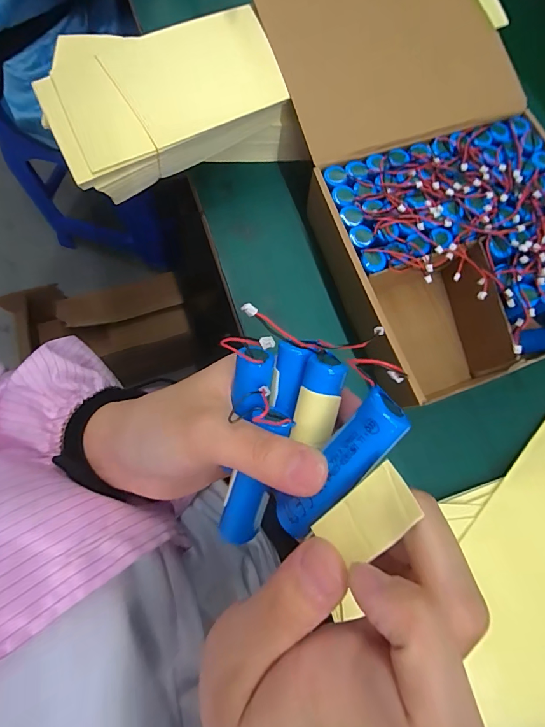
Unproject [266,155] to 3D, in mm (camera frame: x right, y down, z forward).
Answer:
(-7, -213, 346)

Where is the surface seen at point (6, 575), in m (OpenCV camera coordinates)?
(-0.114, 0.085, 0.185)

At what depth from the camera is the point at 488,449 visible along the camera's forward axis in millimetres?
314

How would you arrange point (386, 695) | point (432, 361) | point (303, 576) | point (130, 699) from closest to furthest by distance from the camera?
point (386, 695) → point (303, 576) → point (130, 699) → point (432, 361)

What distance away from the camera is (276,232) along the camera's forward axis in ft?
1.148

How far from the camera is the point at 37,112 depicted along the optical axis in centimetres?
56.4

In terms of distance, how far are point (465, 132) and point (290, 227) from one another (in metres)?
0.169

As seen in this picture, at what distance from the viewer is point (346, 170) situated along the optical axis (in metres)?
0.277

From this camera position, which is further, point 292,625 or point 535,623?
point 535,623

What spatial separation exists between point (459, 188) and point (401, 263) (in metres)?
0.081

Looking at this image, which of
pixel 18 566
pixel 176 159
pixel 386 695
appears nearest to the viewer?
pixel 386 695

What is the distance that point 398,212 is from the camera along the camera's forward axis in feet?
0.891

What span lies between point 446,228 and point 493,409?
147mm

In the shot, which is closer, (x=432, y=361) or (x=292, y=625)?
(x=292, y=625)

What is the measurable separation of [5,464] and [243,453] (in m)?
0.126

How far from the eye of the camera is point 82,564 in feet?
0.655

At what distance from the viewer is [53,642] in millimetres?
197

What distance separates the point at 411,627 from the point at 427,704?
1.4 cm

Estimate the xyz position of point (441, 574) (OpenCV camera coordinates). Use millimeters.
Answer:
(48, 56, 123)

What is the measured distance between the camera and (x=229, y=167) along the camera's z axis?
1.159ft

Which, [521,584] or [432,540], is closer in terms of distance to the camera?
[432,540]

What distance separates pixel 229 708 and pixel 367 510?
2.97 inches

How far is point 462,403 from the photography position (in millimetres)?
309
